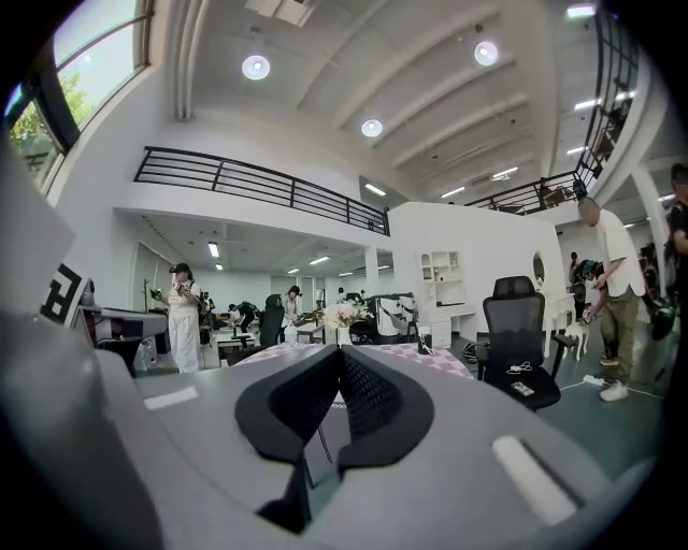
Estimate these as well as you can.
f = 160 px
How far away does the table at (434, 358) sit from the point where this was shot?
0.75 m

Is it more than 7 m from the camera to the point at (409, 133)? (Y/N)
N

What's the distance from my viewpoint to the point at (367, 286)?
4.06 m

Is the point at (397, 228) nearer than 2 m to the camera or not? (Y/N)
N

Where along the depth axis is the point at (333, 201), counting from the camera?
3.79 m

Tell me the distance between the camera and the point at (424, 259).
3.23 m

